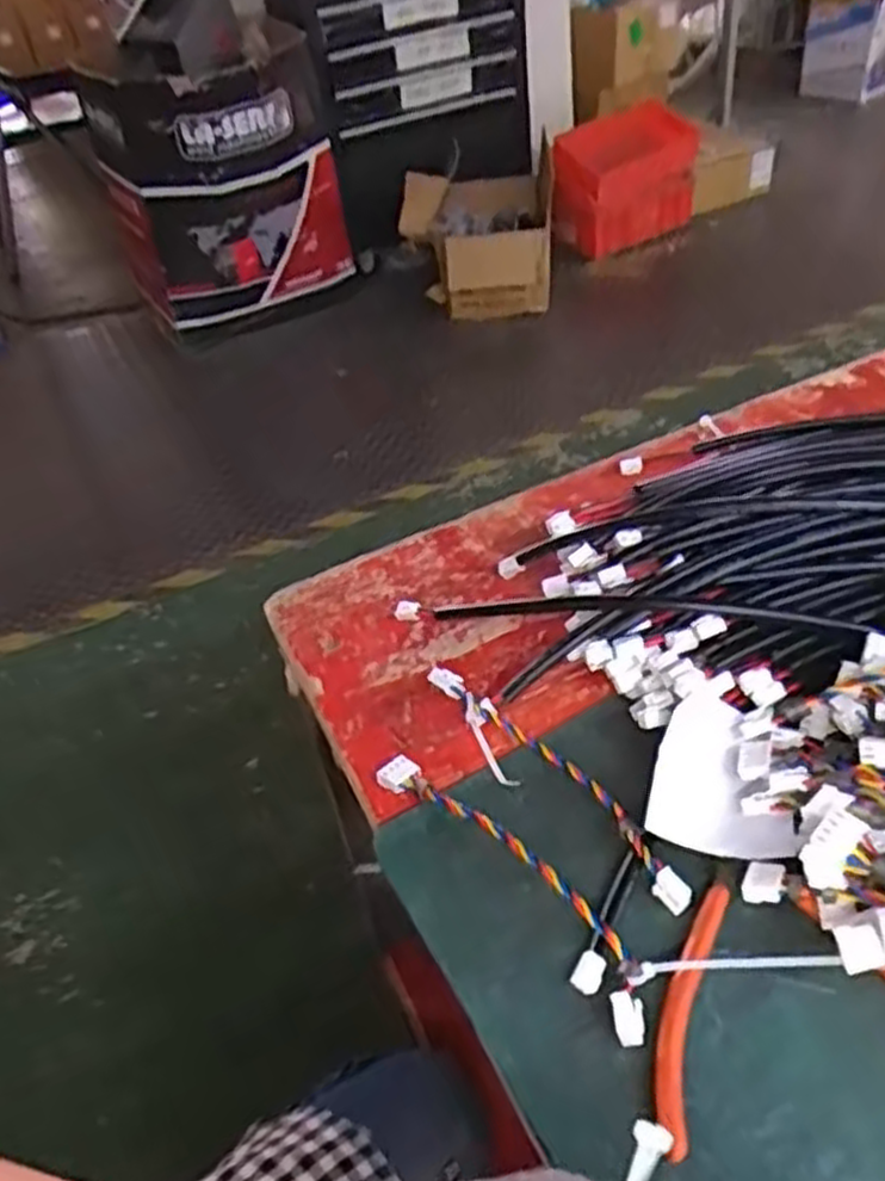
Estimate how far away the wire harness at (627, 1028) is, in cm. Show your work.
Edge pixels: (393, 758), (644, 1027)
Actual size ≈ 15.9 cm
Size in the image = sqrt((644 - 393)^2 + (1027 - 758)^2) = 368 px
Focal length ≈ 900 px
Depth = focal length * actual size / size in the image = 900 * 15.9 / 368 = 38.9 cm
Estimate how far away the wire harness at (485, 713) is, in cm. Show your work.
Edge pixels: (430, 683), (689, 887)
Actual size ≈ 15.5 cm
Size in the image = sqrt((689 - 430)^2 + (887 - 683)^2) = 330 px
Depth = focal length * actual size / size in the image = 900 * 15.5 / 330 = 42.3 cm
